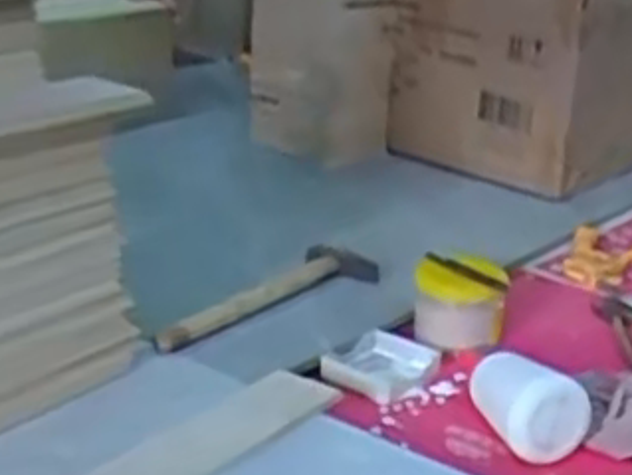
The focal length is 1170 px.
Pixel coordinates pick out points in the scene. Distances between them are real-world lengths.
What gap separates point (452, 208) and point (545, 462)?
562 mm

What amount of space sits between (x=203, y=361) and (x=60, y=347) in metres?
0.118

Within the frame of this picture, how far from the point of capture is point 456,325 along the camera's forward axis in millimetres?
968

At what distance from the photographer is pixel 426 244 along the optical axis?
4.302 ft

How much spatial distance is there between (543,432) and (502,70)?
644 mm

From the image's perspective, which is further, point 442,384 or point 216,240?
point 216,240

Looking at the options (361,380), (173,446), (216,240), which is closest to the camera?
(173,446)

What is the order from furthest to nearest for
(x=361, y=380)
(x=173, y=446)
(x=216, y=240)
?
(x=216, y=240), (x=361, y=380), (x=173, y=446)

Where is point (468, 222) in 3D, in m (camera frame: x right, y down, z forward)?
(0.174, -0.017, 1.323)

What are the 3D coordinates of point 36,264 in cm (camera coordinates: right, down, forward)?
(-19.0, 2.0, 82.3)

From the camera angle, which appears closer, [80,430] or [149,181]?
[80,430]

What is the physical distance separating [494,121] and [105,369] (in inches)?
26.23

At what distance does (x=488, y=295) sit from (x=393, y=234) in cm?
31.7

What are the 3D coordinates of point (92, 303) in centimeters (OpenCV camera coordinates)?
(-16.2, 4.9, 87.0)

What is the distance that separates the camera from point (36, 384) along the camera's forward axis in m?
0.829

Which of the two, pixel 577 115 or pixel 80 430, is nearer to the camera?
pixel 80 430

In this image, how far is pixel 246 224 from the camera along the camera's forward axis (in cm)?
127.9

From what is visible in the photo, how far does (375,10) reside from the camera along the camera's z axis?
4.569ft

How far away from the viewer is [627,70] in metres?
1.382

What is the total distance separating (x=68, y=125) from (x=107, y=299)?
146 millimetres

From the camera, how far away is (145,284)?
118.8cm

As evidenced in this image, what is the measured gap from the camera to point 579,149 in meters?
1.360

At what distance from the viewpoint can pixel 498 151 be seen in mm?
1385
